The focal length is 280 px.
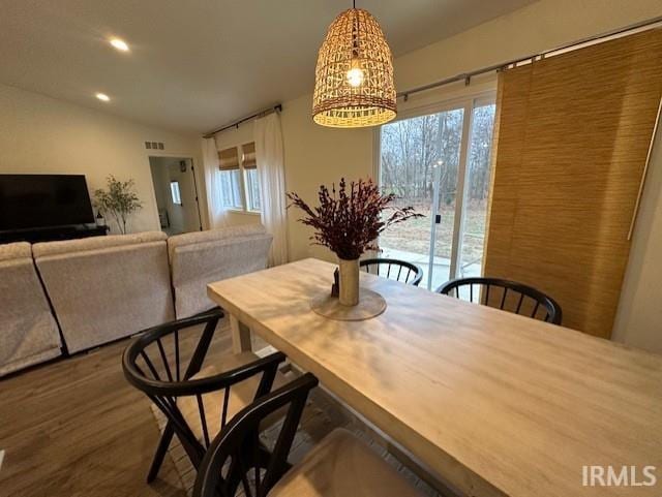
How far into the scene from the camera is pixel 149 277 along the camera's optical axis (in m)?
2.29

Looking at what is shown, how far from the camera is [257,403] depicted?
0.71 meters

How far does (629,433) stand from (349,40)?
4.47 feet

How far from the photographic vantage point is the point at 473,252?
7.87 ft

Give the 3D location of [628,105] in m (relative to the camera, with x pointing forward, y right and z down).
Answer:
(1.50, 1.60, -0.77)

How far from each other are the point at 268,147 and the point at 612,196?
3.93m

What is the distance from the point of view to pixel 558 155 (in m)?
1.74

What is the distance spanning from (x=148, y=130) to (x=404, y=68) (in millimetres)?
5324

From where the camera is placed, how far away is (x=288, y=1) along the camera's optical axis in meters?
2.04

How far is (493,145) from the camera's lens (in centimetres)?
199

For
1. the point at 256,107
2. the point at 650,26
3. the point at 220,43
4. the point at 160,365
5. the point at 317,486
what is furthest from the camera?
the point at 256,107

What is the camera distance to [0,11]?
247cm

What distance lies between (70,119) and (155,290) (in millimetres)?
4454

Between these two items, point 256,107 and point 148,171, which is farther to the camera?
point 148,171

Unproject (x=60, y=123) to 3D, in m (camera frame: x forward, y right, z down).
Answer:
(4.57, -4.44, -2.05)

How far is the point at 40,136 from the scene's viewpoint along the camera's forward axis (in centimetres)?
441

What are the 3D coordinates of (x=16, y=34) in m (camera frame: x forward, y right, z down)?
(2.79, -3.16, -2.15)

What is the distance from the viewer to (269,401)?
2.38 ft

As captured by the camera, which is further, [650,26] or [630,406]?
[650,26]

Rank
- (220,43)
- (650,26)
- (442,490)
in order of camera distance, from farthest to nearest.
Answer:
(220,43) > (650,26) > (442,490)

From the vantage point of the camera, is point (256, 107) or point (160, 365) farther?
point (256, 107)

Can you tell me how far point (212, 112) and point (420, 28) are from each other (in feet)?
12.0

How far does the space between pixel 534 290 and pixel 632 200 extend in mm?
910
